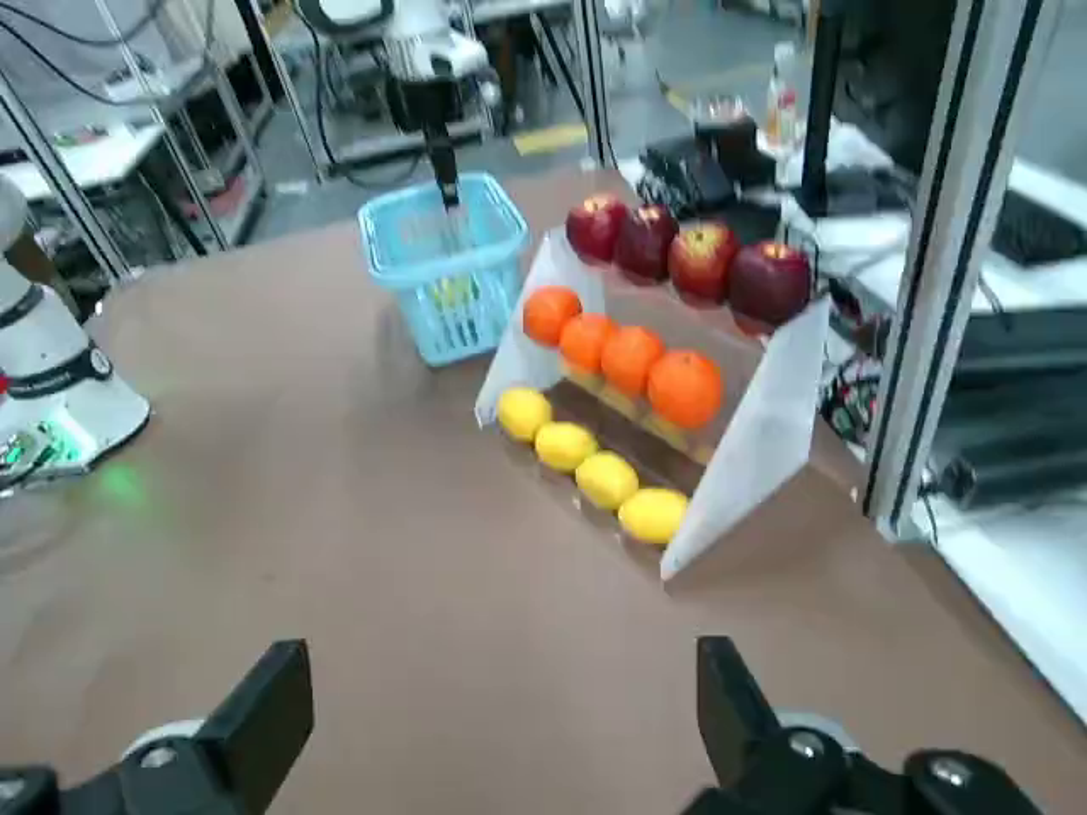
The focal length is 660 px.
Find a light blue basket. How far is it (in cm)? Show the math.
Position in the image: (450, 270)
Endpoints: (385, 287), (524, 248)
Size in the image = sqrt((524 - 385)^2 + (287 - 248)^2) = 144 px
Real size: about 19.7 cm
Distance from the camera = focal length * real size / size in the image = 660 * 19.7 / 144 = 90.3 cm
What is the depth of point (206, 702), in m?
0.632
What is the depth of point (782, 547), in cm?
67.8
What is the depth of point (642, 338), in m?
0.718
